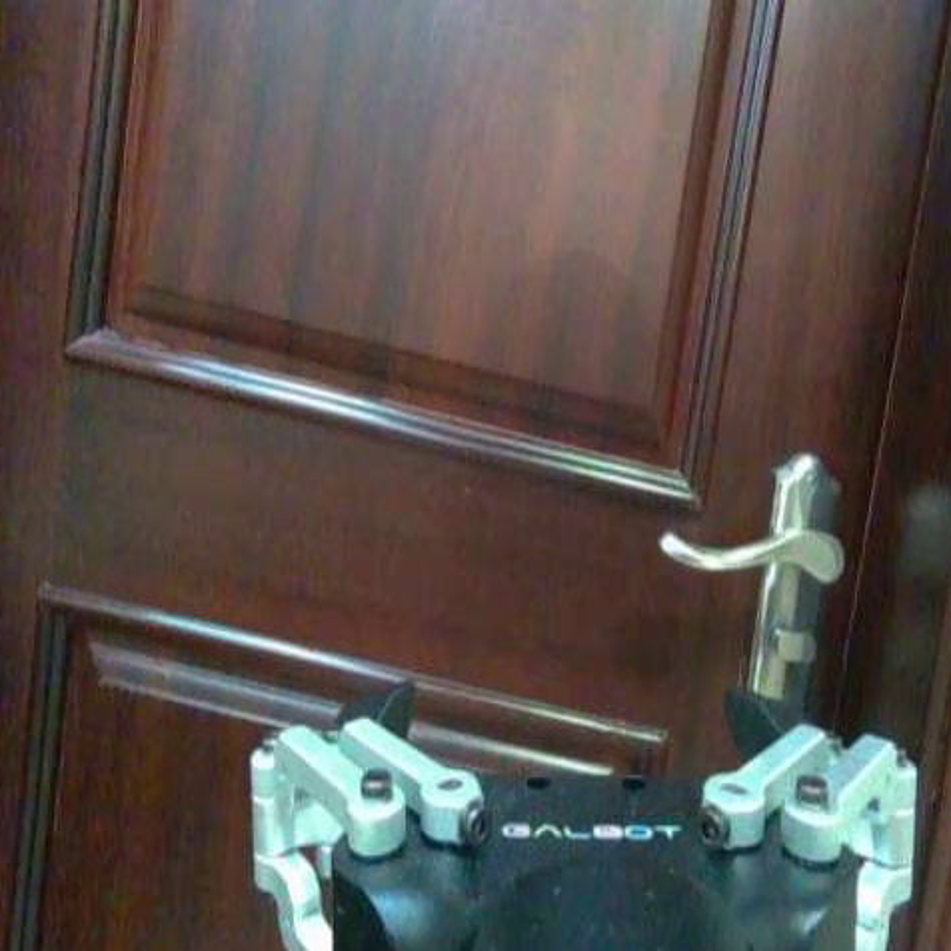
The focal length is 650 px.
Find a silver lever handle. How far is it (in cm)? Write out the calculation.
Location: (812, 550)
Edge pixels: (660, 540), (843, 558)
Apparent span = √((843 - 660)² + (558 - 540)²) = 184 px
Actual span ≈ 11.6 cm
Distance = focal length × actual span / apparent span = 650 × 11.6 / 184 = 41.0 cm
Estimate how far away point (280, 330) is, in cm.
43.8
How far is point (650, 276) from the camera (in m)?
0.440
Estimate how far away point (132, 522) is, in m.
0.441
